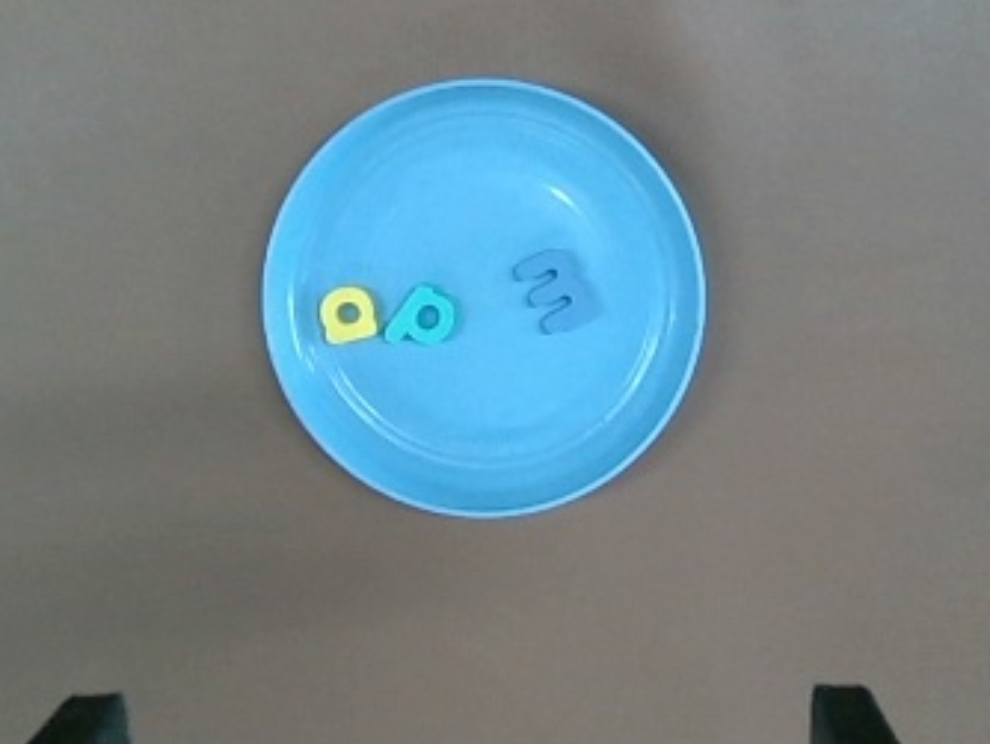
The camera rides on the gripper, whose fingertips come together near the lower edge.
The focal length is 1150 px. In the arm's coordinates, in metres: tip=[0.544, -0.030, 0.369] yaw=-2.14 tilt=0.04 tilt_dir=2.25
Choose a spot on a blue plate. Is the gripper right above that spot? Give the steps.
Blue plate: at (481, 443)
Where the gripper would land: (536, 314)
Gap right in the picture ≈ -0.027 m
Gap up in the picture ≈ -0.061 m
Picture right, in the arm's axes = (cos(yaw), sin(yaw)) = (cos(-2.14), sin(-2.14)) = (-0.539, -0.842)
Picture up, in the arm's axes = (-sin(yaw), cos(yaw)) = (0.842, -0.539)
Move = gap right × picture right + gap up × picture up = -0.027 × (-0.539, -0.842) + (-0.061) × (0.842, -0.539) = (-0.037, 0.056) m
Target = tip + move = (0.544, -0.030) + (-0.037, 0.056) = (0.507, 0.026) m
Distance to move = √((-0.037)² + 0.056²) = 0.067 m
Lined up (within 0.02 m)? 0.067 ≥ 0.02, so no
